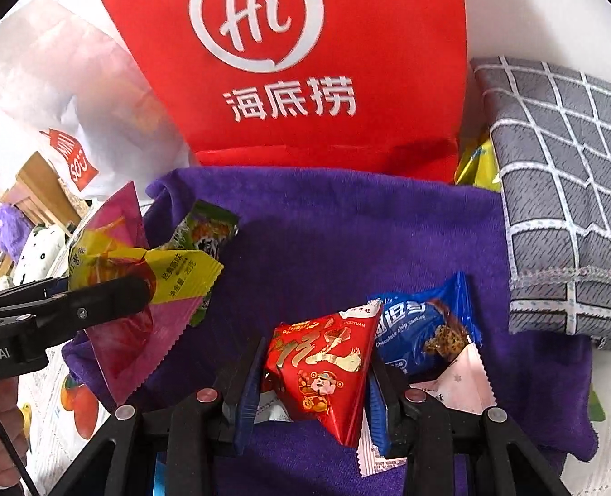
<question>I need to know which is nearer the camera, the small red foil packet at column 329, row 370 or the point at column 250, row 182.</question>
<answer>The small red foil packet at column 329, row 370.</answer>
<question>I'd like the distance from the camera to the point at column 362, row 217.</question>
<answer>7.6 in.</answer>
<question>how much further back is the purple towel at column 351, row 244 compared to the point at column 258, row 369</question>
<answer>3.7 in.</answer>
<question>Need the closer of the point at column 221, row 352 and the point at column 435, row 64 to the camera.</question>
<answer>The point at column 435, row 64.</answer>
